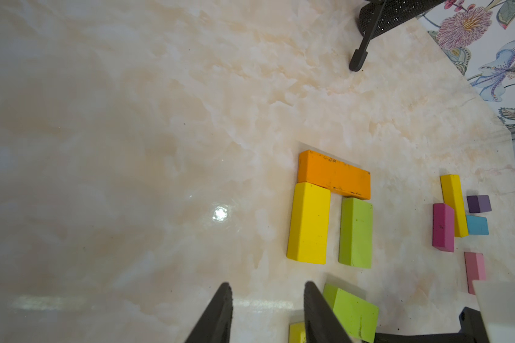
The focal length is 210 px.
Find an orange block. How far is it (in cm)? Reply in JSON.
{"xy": [333, 174], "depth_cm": 19.1}
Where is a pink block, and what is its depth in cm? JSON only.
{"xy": [474, 269], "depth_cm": 32.5}
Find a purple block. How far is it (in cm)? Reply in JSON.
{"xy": [479, 203], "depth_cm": 36.2}
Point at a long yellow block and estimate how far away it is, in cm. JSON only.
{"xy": [454, 206], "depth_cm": 31.6}
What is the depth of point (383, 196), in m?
0.249
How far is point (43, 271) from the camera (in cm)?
10.1
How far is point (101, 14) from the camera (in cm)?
12.8
